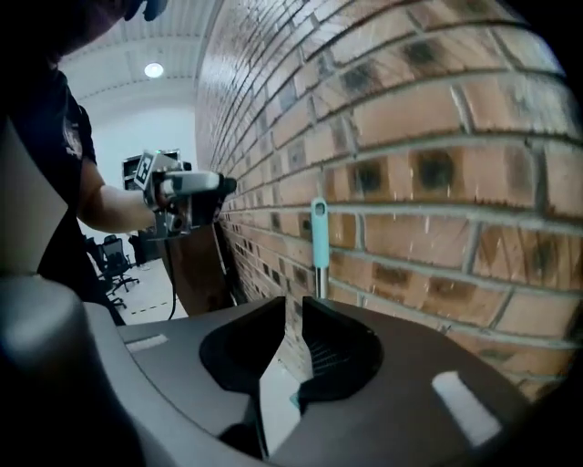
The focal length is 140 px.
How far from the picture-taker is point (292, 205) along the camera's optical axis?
263 millimetres

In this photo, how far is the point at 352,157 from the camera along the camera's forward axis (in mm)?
147

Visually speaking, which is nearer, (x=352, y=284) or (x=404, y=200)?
(x=404, y=200)

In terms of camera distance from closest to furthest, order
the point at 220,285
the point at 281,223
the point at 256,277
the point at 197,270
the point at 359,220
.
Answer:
the point at 359,220 < the point at 281,223 < the point at 256,277 < the point at 197,270 < the point at 220,285

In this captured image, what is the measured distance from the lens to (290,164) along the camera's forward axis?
0.24 m

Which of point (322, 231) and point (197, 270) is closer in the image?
point (322, 231)

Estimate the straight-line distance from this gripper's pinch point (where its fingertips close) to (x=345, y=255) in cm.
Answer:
12.0

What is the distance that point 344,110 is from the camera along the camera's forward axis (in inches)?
5.16

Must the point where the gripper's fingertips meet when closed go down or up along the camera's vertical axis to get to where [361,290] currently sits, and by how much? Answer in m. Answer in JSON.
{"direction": "down", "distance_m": 0.035}

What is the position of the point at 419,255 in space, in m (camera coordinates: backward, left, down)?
(-0.112, -0.131, 0.026)

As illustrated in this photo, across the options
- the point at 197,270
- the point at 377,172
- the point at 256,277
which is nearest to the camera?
the point at 377,172

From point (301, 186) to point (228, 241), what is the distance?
95.9 centimetres

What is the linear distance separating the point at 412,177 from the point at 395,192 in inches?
0.89

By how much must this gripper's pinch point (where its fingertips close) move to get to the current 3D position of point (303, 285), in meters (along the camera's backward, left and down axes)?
(-0.195, -0.030, 0.073)

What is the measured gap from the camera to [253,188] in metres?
0.40

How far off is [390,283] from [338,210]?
117 mm

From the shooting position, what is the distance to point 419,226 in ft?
0.35

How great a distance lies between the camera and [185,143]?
10.810 feet

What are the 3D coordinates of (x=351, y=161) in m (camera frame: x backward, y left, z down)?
(-0.150, -0.070, -0.084)

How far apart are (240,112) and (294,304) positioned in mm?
635

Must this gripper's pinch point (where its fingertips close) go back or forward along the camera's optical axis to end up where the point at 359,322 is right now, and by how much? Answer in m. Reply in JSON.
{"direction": "back", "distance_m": 0.048}

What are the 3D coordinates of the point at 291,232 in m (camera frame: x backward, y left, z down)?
(-0.287, 0.003, 0.002)

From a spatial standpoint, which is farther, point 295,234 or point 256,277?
point 256,277

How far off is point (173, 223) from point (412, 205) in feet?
1.10

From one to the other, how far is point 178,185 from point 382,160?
0.863 feet

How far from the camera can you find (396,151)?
106 mm

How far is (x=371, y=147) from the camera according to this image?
0.12 m
